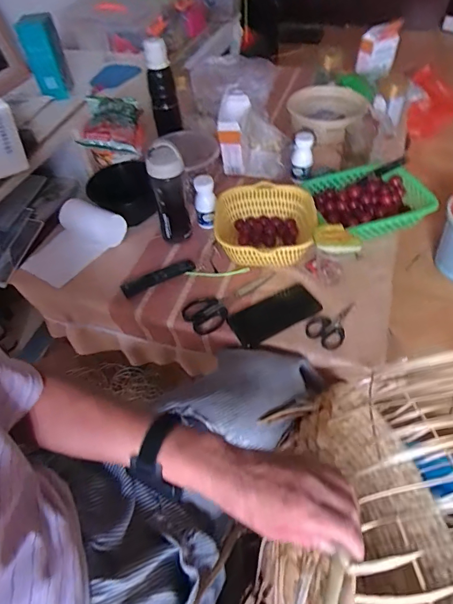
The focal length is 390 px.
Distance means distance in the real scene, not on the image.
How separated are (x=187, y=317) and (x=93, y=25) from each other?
1142 millimetres

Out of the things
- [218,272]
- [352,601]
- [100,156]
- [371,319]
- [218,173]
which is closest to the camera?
[352,601]

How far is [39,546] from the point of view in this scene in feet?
1.088

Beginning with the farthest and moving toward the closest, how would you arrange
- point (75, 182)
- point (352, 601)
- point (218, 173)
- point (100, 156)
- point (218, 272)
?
1. point (75, 182)
2. point (218, 173)
3. point (100, 156)
4. point (218, 272)
5. point (352, 601)

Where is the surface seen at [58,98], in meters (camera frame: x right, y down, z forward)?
(-0.458, -0.552, 1.056)

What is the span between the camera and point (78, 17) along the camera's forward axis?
1.247 meters

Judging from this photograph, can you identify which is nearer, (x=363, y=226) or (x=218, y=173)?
(x=363, y=226)

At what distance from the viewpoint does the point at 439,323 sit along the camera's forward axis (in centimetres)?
113.9

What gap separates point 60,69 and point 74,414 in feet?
3.288

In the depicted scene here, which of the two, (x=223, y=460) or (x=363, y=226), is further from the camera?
(x=363, y=226)

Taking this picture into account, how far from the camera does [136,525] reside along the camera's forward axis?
449 millimetres

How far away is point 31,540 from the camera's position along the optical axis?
1.078ft

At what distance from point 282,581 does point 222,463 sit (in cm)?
19.1

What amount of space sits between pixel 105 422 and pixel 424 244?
1.249 m

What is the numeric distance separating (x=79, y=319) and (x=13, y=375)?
47.1 centimetres

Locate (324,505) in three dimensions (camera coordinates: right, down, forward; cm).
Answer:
(9.1, 19.0, 36.4)

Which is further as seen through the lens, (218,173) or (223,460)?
(218,173)

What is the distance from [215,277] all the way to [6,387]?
18.25 inches

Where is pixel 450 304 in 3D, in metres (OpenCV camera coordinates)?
(0.687, 0.009, 1.190)

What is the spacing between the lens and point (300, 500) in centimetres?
36.1

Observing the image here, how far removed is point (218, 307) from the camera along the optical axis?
711 millimetres

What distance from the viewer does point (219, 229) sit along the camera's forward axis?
802 millimetres

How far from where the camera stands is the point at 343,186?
2.823 feet
